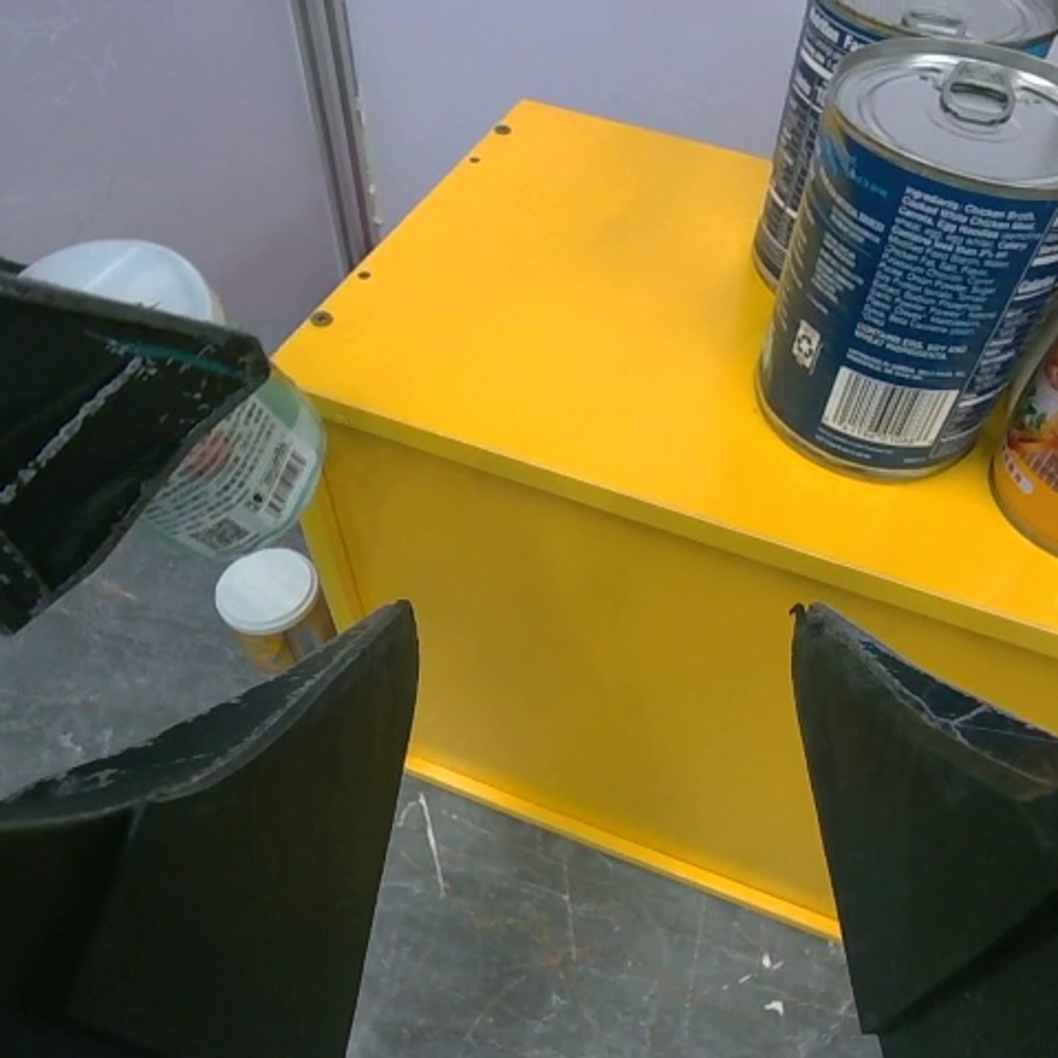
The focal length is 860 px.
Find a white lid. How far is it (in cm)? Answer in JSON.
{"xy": [267, 589], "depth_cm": 57.4}
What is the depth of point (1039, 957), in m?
0.065
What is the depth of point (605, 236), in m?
0.378
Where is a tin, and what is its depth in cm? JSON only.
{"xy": [973, 164], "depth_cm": 22.4}
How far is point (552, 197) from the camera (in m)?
0.393
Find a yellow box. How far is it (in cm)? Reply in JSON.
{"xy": [560, 472], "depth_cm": 29.1}
